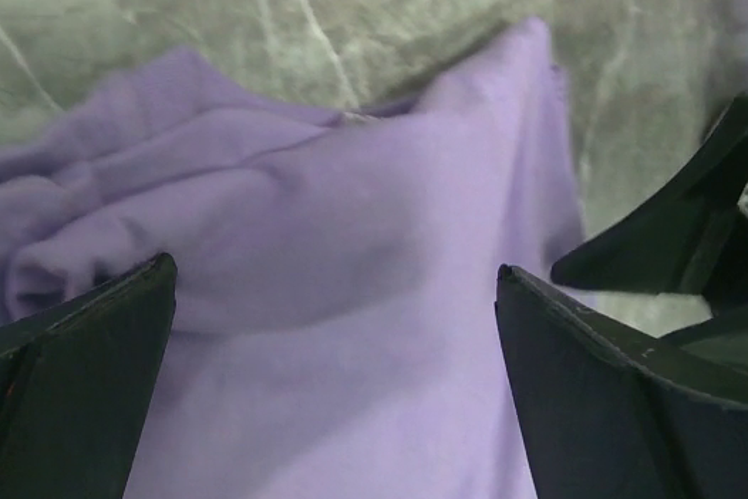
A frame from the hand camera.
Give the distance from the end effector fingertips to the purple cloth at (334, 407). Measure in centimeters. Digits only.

8.0

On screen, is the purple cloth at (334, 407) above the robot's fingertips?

no

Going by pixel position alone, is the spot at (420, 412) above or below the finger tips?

below

